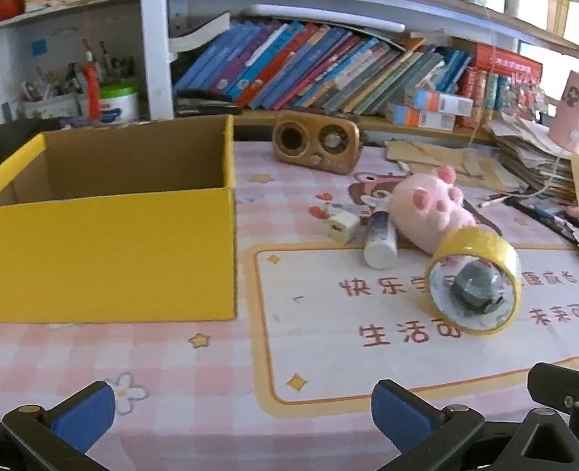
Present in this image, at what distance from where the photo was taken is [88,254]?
0.869 ft

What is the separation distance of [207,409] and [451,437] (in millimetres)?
203

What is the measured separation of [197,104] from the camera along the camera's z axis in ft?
2.39

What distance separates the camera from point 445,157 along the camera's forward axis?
706 millimetres

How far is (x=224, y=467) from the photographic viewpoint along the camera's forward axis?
23.7 centimetres

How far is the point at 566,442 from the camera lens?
6.6 cm

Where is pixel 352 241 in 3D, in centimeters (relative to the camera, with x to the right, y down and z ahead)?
(7.0, 0.5, 43.7)

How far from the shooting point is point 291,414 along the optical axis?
0.804 ft

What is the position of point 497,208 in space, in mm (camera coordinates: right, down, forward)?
(330, -51, 567)

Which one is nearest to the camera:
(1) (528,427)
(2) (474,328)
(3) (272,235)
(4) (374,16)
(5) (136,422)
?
(1) (528,427)

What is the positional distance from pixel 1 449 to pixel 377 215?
408mm

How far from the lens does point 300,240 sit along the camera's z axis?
43.3 centimetres

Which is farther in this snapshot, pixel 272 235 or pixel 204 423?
pixel 272 235

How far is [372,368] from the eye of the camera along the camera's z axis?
285mm

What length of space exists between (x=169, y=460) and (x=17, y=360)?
0.15 m

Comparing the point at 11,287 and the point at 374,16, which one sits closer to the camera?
the point at 11,287

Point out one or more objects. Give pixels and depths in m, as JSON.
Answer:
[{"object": "pink plush toy", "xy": [432, 211], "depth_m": 0.387}, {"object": "yellow tape roll", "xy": [474, 286], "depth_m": 0.334}, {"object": "open yellow cardboard box", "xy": [100, 251], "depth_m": 0.266}, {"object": "brown retro radio", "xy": [318, 142], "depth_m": 0.592}, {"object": "white tube", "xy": [380, 241], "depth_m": 0.384}, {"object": "small white cube charger", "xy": [342, 226], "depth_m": 0.421}]

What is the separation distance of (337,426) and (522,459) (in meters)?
0.20
